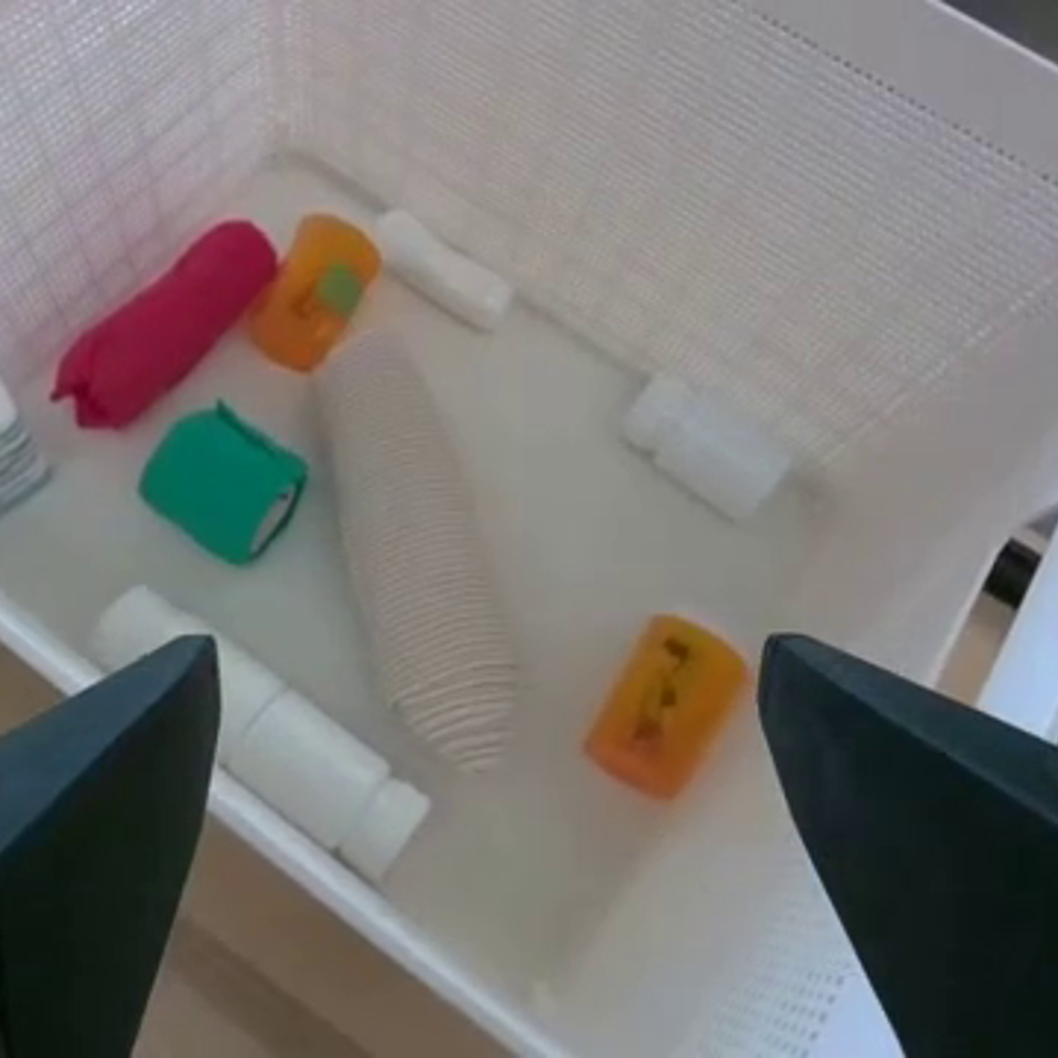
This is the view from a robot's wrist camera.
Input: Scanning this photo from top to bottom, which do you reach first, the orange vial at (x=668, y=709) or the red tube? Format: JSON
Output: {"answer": "the red tube"}
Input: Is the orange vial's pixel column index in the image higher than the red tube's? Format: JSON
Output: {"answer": "yes"}
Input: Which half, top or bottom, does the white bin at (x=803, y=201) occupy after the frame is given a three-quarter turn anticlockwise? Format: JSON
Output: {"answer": "bottom"}
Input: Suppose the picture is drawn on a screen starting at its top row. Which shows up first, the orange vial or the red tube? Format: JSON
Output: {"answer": "the red tube"}
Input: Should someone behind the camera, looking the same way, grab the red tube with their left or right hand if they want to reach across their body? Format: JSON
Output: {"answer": "right"}
